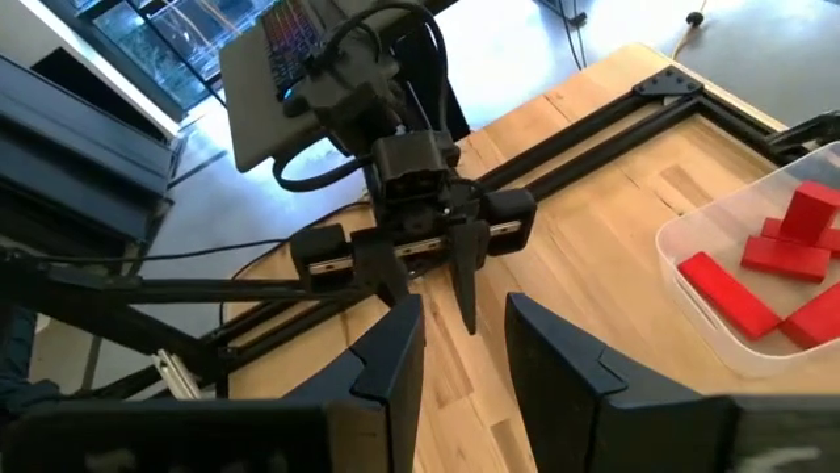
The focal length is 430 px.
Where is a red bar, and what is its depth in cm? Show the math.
Pixel: (730, 297)
Edge pixels: (716, 308), (738, 282)
Size in pixels = sqrt((738 - 716)**2 + (308 - 282)**2) = 34 px
Real size ~ 3.2 cm
Depth = focal length * real size / size in pixels = 430 * 3.2 / 34 = 40.5 cm
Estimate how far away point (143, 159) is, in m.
2.795
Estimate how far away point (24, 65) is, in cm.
261.8
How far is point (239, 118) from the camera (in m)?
0.896
